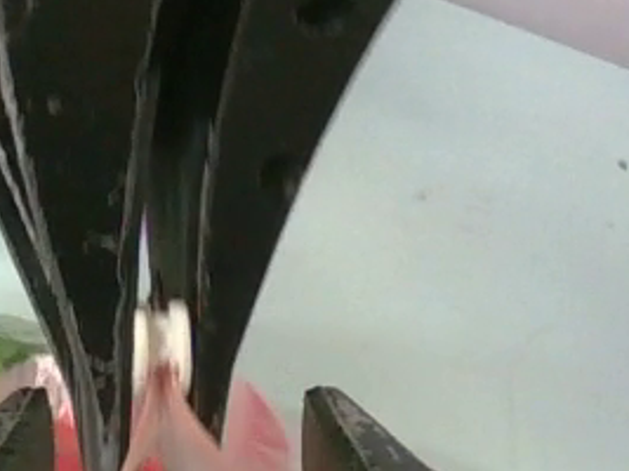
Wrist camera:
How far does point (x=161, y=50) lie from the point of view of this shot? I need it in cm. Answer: 15.6 cm
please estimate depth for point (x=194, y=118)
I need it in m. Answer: 0.154 m
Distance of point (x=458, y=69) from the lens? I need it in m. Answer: 0.689 m
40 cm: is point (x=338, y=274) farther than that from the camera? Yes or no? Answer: yes
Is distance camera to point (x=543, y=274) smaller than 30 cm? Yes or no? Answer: no
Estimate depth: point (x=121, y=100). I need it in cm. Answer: 14.0 cm
